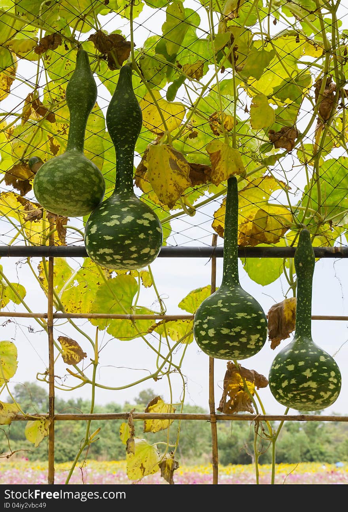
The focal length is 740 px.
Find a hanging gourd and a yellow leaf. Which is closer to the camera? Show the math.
Hanging gourd: at (123, 209), depth ≈ 113.9 cm
Yellow leaf: at (257, 214), depth ≈ 146.1 cm
Compare the depths: 113.9 < 146.1
Closer: hanging gourd
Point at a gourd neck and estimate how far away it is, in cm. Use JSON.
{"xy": [124, 129], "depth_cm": 116.0}
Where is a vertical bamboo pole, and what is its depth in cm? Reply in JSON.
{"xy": [51, 364], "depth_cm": 158.0}
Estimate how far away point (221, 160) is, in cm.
118.6
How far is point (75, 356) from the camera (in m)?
1.707
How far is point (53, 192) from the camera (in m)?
1.110
